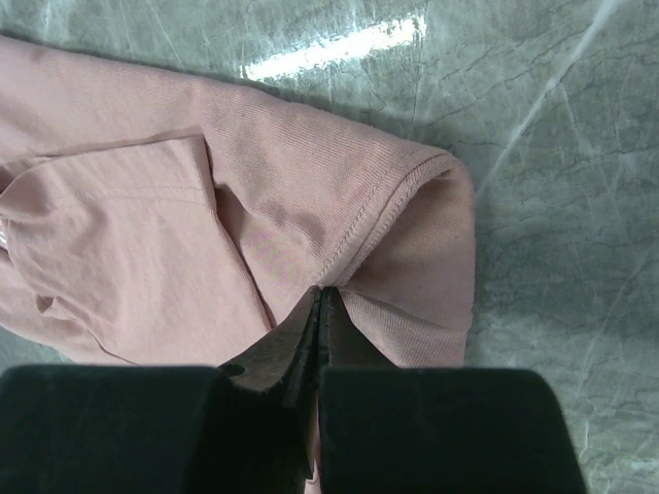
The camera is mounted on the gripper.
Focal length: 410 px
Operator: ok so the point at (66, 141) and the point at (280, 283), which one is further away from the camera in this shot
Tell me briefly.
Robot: The point at (66, 141), I'd say.
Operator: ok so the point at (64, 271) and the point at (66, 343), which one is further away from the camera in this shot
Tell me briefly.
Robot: The point at (66, 343), I'd say.
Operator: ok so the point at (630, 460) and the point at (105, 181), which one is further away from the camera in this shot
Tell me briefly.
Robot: The point at (105, 181), I'd say.
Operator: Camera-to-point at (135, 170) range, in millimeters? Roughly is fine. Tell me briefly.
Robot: That's 181 mm.
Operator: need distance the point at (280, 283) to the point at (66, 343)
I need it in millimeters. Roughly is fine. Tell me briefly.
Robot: It comes to 232 mm.
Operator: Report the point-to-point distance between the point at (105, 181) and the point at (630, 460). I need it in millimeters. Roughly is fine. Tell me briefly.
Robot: Roughly 246 mm.
